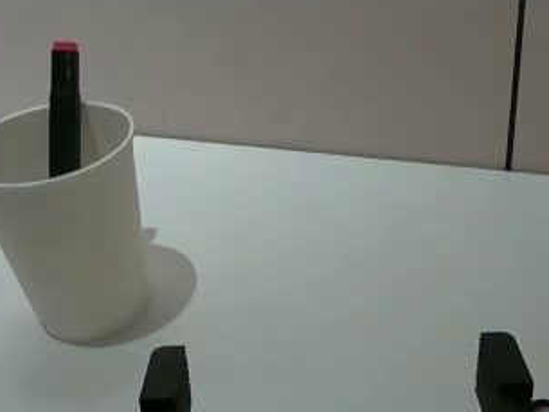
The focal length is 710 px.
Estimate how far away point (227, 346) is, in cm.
39.3
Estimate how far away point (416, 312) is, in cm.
41.1
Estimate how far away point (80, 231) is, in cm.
35.4
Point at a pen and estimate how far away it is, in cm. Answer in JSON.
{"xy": [65, 54], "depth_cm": 39.3}
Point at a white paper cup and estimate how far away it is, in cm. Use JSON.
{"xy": [71, 238], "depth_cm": 35.3}
